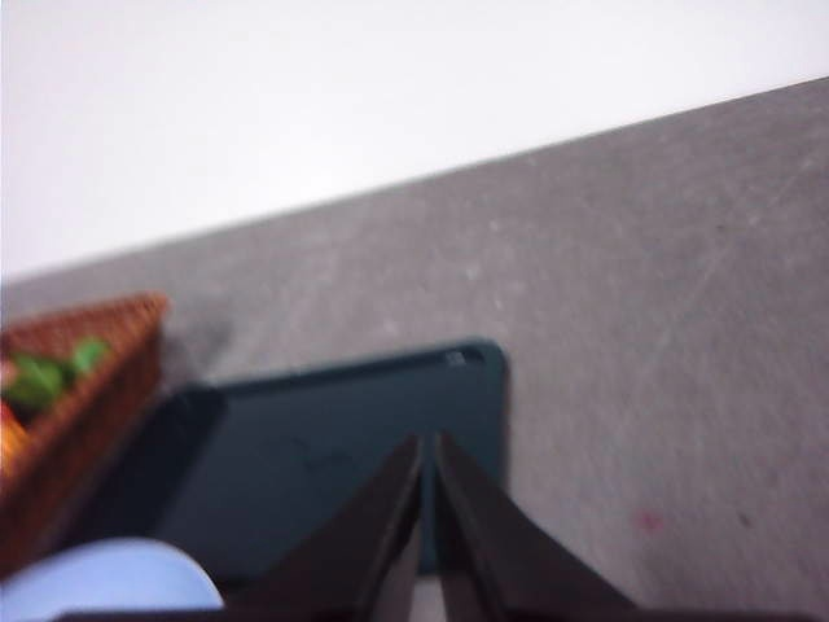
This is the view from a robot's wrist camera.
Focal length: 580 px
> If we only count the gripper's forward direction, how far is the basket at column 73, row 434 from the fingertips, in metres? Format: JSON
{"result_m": 0.216}
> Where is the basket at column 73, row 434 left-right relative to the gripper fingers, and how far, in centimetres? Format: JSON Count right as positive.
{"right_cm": -22.5}
